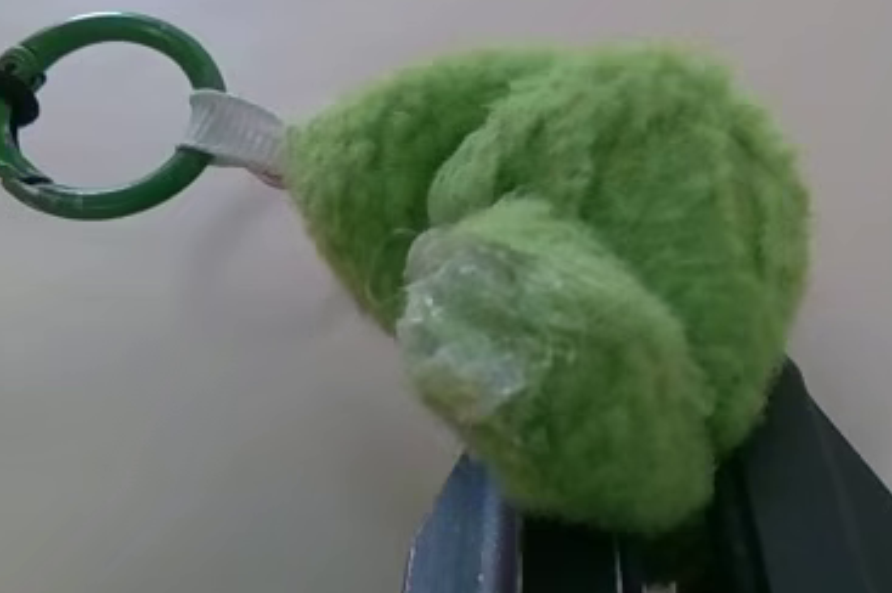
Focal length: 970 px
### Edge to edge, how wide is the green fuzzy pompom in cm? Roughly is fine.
3 centimeters or so.

